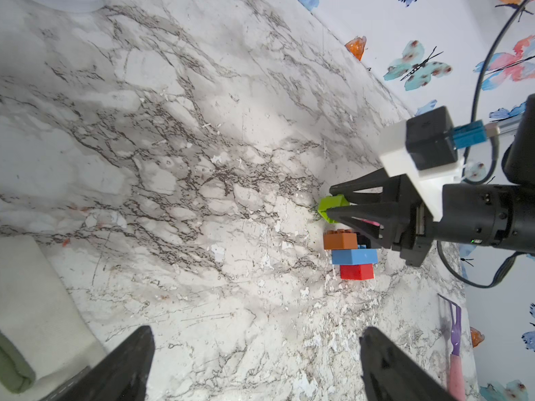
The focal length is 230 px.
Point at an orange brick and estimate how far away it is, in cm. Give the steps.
Location: (342, 239)
Edge pixels: (323, 240), (356, 239)
Span in pixels = √((356 − 323)² + (240 − 239)²) = 33 px
True span ≈ 4.2 cm
Depth = focal length × true span ÷ span in pixels = 230 × 4.2 ÷ 33 = 29.3 cm
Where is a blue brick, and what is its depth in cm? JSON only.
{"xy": [360, 256], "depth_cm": 30.5}
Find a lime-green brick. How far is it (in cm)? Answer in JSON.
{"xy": [338, 201], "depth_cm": 25.9}
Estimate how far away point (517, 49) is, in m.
0.474
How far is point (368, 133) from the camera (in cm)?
44.3
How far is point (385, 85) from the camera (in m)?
0.566
